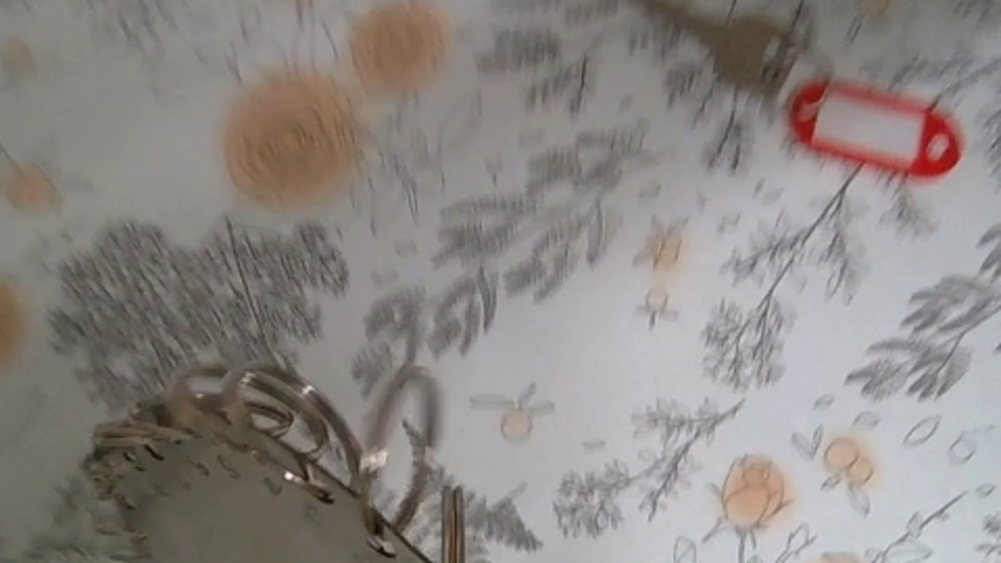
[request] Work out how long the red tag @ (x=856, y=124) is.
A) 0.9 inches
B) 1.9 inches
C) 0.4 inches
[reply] B
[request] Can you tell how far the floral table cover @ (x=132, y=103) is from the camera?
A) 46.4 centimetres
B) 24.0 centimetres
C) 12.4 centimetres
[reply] B
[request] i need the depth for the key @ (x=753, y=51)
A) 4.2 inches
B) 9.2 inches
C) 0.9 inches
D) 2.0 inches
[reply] B
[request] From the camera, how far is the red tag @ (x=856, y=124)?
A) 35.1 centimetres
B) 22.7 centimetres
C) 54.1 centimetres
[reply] B
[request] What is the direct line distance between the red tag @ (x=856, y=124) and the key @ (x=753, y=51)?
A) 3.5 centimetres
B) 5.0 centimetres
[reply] A
